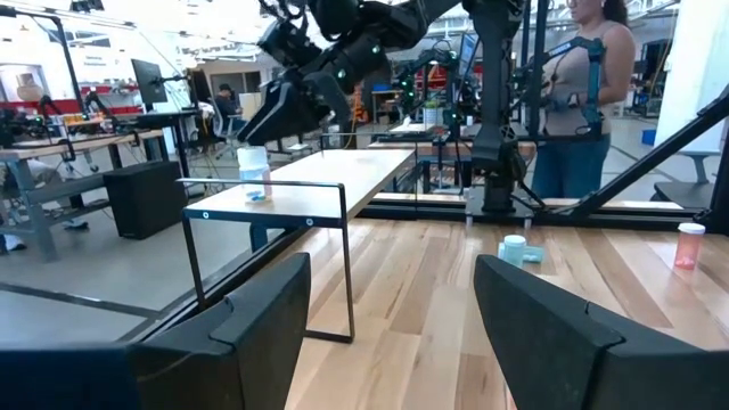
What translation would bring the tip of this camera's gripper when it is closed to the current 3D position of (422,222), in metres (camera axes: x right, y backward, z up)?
(0.103, -0.651, -0.010)

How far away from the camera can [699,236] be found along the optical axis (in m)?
0.501

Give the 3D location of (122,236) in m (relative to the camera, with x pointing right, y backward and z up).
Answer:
(-2.098, -3.136, -0.239)

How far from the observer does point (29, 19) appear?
3.241 metres

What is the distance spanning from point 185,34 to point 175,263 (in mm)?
2754

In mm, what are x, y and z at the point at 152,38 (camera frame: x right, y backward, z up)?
(-2290, -3888, 1814)

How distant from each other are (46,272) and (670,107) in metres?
4.915

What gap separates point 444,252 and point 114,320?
6.699 feet

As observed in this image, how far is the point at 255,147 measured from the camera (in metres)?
0.425

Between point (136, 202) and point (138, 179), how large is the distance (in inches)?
7.35

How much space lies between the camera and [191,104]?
12.657ft

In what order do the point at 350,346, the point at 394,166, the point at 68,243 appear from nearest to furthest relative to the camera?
the point at 350,346 → the point at 394,166 → the point at 68,243

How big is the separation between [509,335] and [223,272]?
20.61 inches

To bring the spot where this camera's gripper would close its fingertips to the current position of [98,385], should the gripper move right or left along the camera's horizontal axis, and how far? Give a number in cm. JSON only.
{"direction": "left", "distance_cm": 3.6}

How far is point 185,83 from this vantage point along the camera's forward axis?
381.1 centimetres

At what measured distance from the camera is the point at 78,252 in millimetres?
2855

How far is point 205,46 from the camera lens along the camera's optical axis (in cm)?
405.3

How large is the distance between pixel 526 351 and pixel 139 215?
3487 mm

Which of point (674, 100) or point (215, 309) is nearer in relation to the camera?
point (215, 309)

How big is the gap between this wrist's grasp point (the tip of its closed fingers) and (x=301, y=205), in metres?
0.310

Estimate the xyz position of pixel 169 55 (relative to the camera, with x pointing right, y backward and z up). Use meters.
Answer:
(-2.148, -3.968, 1.663)

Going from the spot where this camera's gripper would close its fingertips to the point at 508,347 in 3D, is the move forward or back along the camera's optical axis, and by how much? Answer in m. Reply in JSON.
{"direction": "back", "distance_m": 0.023}

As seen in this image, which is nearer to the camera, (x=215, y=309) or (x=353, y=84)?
(x=215, y=309)

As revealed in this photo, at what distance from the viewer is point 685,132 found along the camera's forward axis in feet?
1.985

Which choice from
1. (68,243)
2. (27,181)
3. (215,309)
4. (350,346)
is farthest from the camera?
(68,243)

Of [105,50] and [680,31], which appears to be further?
[105,50]

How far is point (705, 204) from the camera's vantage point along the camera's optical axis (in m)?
0.659
